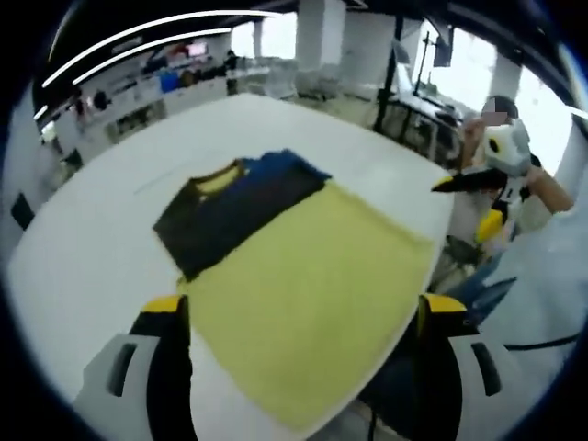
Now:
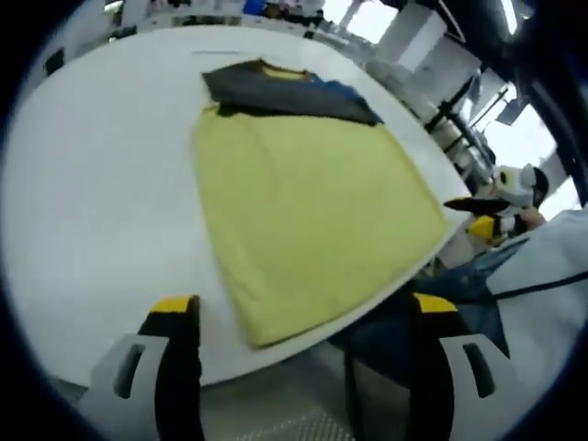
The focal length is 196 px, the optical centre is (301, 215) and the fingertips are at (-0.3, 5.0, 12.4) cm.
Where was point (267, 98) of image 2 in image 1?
[216, 235]
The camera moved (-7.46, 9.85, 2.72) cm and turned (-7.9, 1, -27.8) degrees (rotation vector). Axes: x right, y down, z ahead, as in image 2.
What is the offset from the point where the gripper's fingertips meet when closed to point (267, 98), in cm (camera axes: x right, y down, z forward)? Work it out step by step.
Match in image 1: (216, 235)
Lens distortion: too large to triangulate
Estimated depth ≈ 24.9 cm
Right of the camera ≈ -5.0 cm
Down from the camera ≈ -17.2 cm
From the fingertips = (right, down, depth) − fingertips = (-5.0, -17.2, 24.9) − (-0.3, 5.0, 12.4) = (-4.7, -22.2, 12.5) cm
Is that point where the fingertips would close? no
